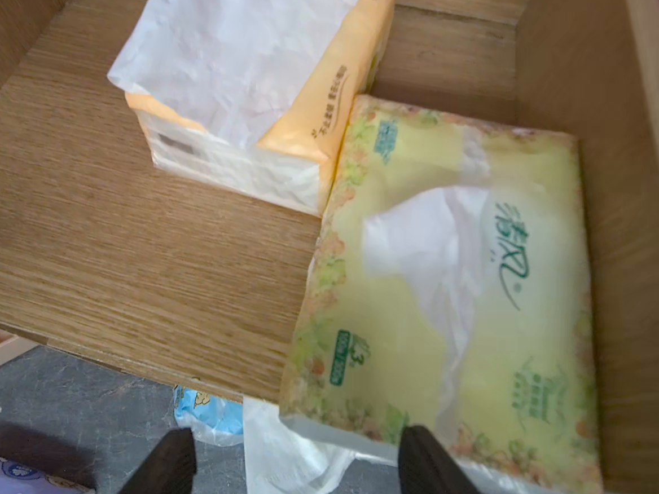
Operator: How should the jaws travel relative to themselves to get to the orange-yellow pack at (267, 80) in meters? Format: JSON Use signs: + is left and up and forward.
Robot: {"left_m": 0.011, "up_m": 0.071, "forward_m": 0.100}
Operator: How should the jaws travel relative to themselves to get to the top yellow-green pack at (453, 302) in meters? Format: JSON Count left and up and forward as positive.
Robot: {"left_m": -0.049, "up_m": 0.018, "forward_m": 0.034}
